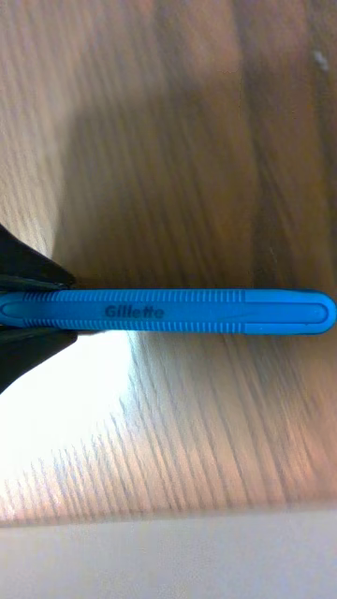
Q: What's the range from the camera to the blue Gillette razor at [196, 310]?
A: ~0.072 metres.
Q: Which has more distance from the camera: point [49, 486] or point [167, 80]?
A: Point [49, 486].
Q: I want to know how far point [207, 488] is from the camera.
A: ~0.086 metres.
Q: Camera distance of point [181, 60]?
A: ~0.079 metres.
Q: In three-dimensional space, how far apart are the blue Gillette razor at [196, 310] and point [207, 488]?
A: ~0.053 metres.
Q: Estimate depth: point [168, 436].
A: ~0.089 metres.
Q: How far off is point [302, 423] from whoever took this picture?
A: ~0.077 metres.
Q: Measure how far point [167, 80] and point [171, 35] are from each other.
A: ~0.011 metres.
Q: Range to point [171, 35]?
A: ~0.079 metres.
